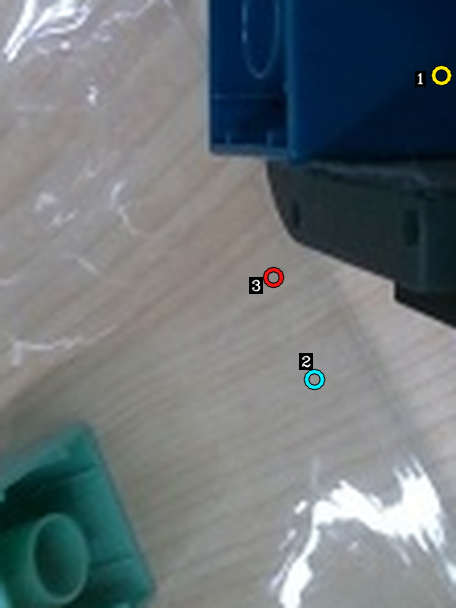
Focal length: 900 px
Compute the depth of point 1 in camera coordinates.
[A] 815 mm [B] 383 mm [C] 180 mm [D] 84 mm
[D] 84 mm
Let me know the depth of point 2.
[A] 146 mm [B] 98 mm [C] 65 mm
[A] 146 mm
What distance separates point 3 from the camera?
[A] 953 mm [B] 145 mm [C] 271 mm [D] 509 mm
[B] 145 mm
